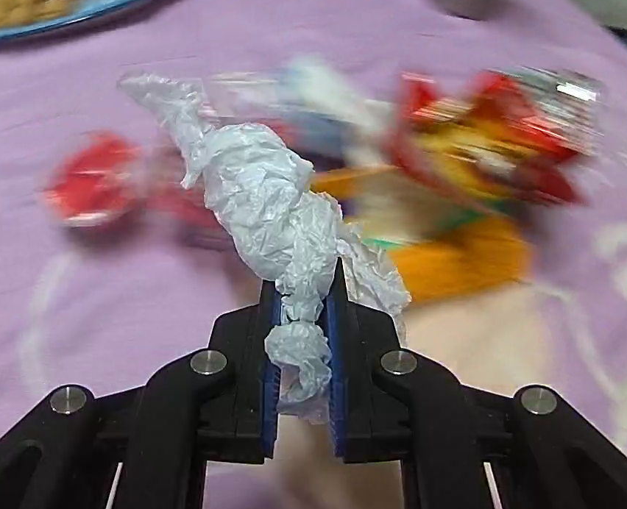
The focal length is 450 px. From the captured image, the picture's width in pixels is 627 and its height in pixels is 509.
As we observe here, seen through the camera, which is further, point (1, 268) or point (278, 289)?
point (1, 268)

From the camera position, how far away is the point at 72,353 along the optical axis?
18.6cm

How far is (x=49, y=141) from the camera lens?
0.814 feet

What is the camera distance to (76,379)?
0.590ft

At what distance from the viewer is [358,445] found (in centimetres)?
7.0

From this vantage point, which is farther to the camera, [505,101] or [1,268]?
[1,268]

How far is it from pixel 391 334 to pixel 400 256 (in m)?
0.115

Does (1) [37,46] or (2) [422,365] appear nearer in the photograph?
(2) [422,365]

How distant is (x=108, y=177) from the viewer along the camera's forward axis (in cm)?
20.4

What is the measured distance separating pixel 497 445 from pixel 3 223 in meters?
0.257

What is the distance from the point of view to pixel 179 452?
60 millimetres

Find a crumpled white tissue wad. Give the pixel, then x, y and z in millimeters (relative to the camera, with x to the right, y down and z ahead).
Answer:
(264, 190), at (-12, -16, 115)

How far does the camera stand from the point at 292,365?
3.60 inches

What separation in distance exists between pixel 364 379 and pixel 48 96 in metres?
0.303

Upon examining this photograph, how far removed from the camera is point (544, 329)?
20.8 cm

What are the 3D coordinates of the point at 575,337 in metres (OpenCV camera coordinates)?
(0.134, 0.049, 0.206)

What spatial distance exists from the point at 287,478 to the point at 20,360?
13.1 cm

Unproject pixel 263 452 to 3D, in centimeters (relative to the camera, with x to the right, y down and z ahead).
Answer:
(-0.8, 3.3, 7.0)
